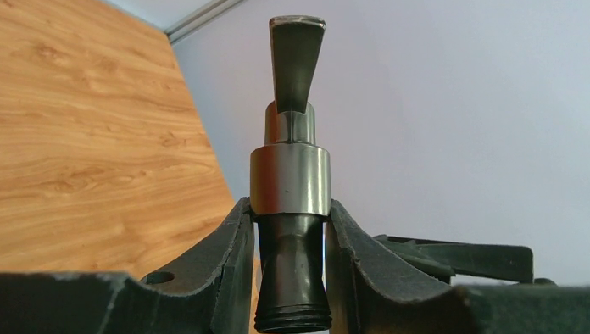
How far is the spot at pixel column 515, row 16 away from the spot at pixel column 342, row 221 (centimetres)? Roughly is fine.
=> 80 centimetres
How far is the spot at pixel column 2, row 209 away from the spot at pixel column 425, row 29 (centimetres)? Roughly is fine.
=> 77 centimetres
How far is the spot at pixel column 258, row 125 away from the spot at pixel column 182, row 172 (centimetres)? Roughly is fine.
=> 24 centimetres
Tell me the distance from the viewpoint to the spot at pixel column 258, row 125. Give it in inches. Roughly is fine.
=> 34 inches
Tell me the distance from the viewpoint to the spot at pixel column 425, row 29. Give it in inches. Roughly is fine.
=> 30 inches
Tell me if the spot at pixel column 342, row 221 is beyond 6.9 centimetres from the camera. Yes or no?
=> yes
